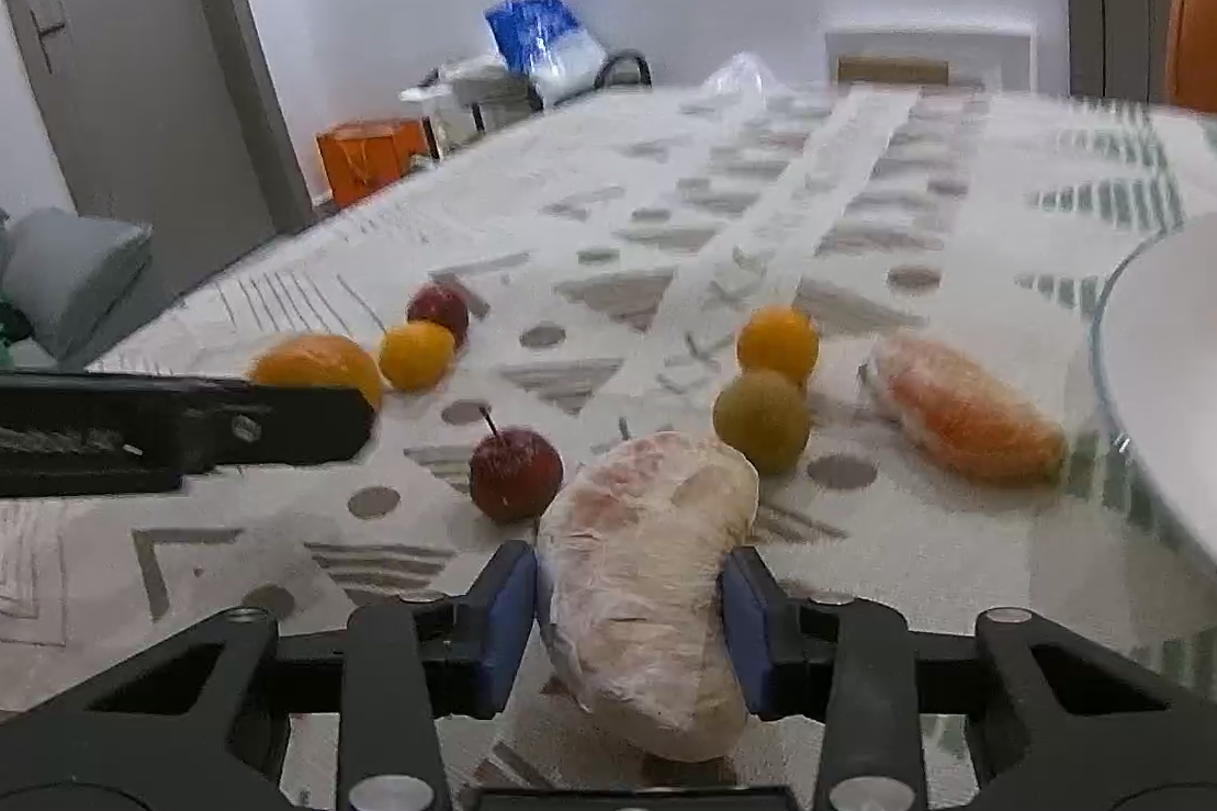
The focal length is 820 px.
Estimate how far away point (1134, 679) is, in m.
0.068
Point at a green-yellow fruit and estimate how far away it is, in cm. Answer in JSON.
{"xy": [762, 423], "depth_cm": 21.0}
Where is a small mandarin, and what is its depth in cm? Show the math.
Location: (778, 346)
Endpoints: (741, 330), (819, 354)
Span in the image = sqrt((819 - 741)**2 + (354 - 330)**2) = 82 px
True span ~ 2.4 cm
Depth = focal length * true span / span in the image = 820 * 2.4 / 82 = 24.0 cm
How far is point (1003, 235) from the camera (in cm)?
29.0
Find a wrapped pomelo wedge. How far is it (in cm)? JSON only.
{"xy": [650, 574], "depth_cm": 12.2}
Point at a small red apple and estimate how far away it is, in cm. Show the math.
Location: (515, 475)
Endpoints: (486, 516), (529, 427)
Span in the image = sqrt((529 - 486)**2 + (516 - 427)**2) = 99 px
True span ~ 2.6 cm
Depth = focal length * true span / span in the image = 820 * 2.6 / 99 = 21.5 cm
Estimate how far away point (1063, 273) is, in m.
0.260
